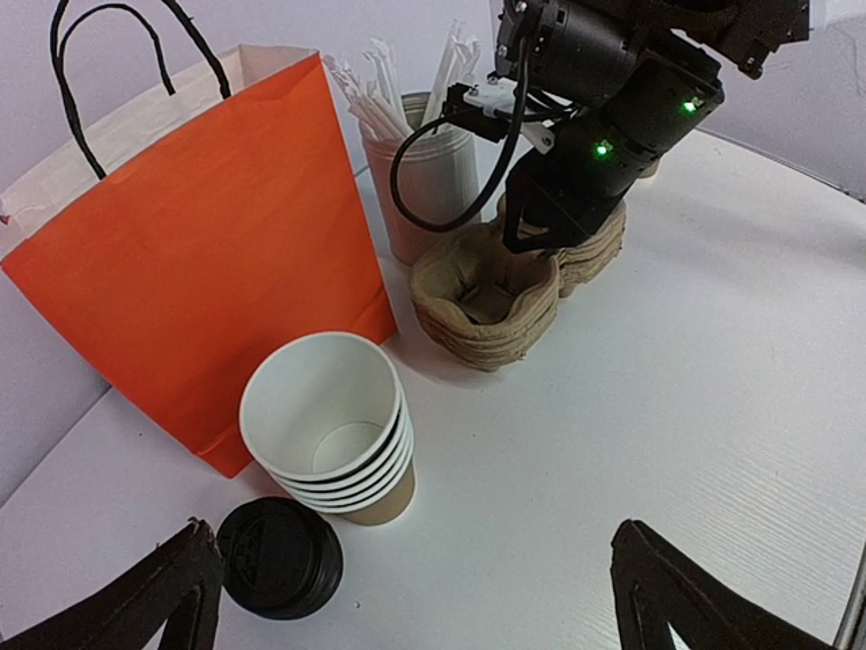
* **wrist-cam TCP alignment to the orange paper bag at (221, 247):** 11.7 cm left, 1.7 cm up
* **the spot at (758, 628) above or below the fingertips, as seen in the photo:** below
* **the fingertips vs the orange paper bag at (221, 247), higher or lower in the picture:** lower
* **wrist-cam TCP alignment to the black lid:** 9.5 cm left, 17.6 cm down
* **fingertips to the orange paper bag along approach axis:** 18.3 cm
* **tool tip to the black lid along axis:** 12.1 cm
